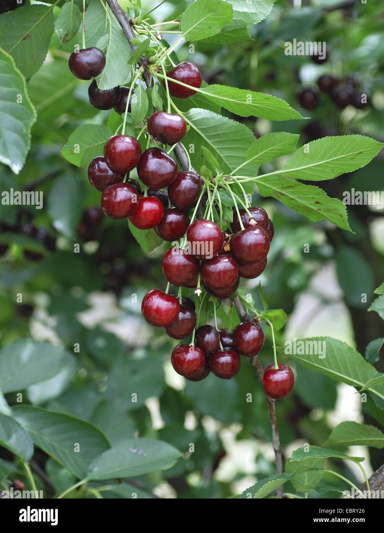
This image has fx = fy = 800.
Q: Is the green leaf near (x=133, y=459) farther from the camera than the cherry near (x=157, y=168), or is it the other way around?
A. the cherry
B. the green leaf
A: B
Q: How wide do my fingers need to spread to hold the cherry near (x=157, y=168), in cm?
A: 2.0 cm
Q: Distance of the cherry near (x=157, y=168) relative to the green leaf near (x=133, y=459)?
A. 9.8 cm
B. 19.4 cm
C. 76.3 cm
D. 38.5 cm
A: B
